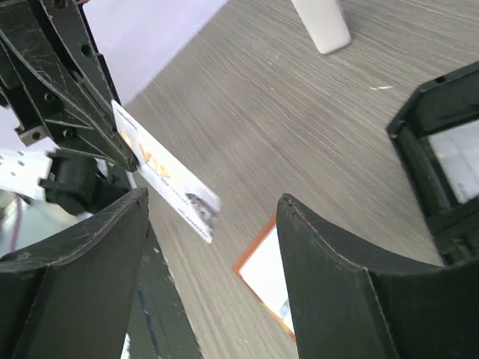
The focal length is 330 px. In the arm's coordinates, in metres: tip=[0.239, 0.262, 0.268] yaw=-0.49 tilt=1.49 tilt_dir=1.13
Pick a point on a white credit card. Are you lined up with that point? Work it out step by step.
White credit card: pixel (180, 187)
Where the gripper would land if lowered straight down: (361, 298)
Offset right in the image ≈ -0.027 m
Offset up in the image ≈ 0.016 m
Image right, in the arm's axes = (cos(yaw), sin(yaw)) = (cos(-0.49), sin(-0.49)) = (0.882, -0.471)
Image up, in the arm's axes = (-sin(yaw), cos(yaw)) = (0.471, 0.882)
Move = offset right · image right + offset up · image up = -0.027 · (0.882, -0.471) + 0.016 · (0.471, 0.882) = (-0.016, 0.027) m
New position = tip + move = (0.239, 0.262) + (-0.016, 0.027) = (0.223, 0.289) m
Length of the move = √((-0.016)² + 0.027²) = 0.031 m
Lined up (within 0.02 m)? 0.031 ≥ 0.02, so no
